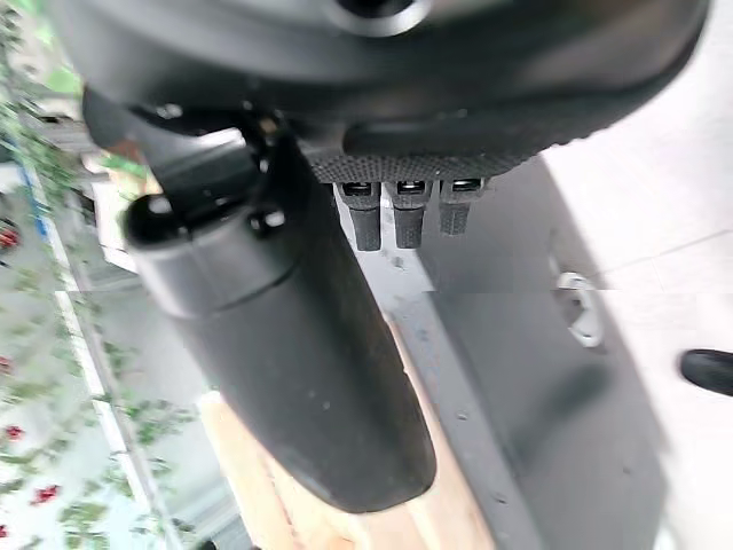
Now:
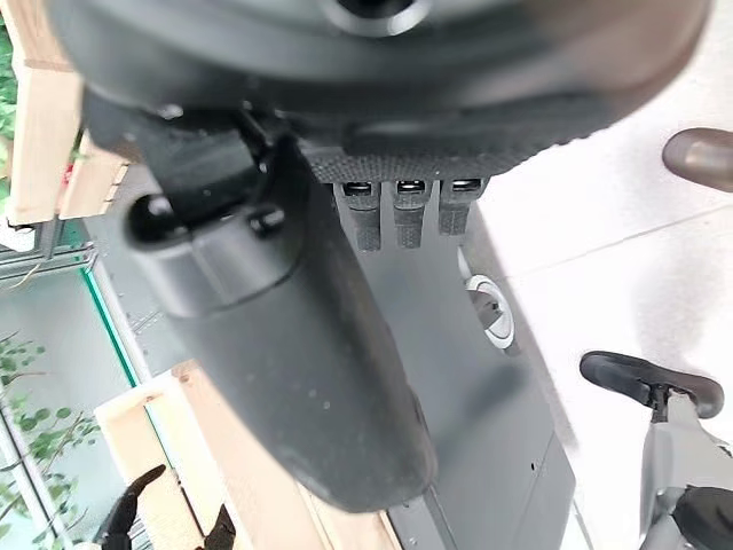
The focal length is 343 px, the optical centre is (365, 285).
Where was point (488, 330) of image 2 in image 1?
[572, 328]
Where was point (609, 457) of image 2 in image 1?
[711, 461]
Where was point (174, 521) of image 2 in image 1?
[266, 505]
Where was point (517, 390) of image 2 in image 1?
[604, 389]
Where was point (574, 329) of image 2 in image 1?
[669, 323]
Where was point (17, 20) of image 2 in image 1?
hidden
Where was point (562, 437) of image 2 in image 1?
[656, 439]
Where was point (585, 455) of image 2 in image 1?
[683, 459]
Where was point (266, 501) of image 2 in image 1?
hidden
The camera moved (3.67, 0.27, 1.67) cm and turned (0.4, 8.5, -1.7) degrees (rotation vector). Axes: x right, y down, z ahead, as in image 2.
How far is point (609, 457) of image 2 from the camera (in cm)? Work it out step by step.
Match in image 1: (711, 461)
Lens distortion: too large to triangulate
Depth ≈ 62.3 cm
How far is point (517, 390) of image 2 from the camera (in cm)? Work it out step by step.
Match in image 1: (604, 389)
Lens distortion: small
Corrected for the turn = (604, 389) rotated by (-0.4, -8.5, 1.7) degrees = (533, 389)
Shift in x = 533 − 517 = 16 px
Pixels from centre = 533 − 365 = 168 px
Depth = (focal length × move right − pixels from centre × move ahead) ÷ shift = (343 × 3.67 − 168 × 1.67) ÷ 16 = (1258.81 − 280.56) ÷ 16 = 978.25 ÷ 16 = 61.1 cm
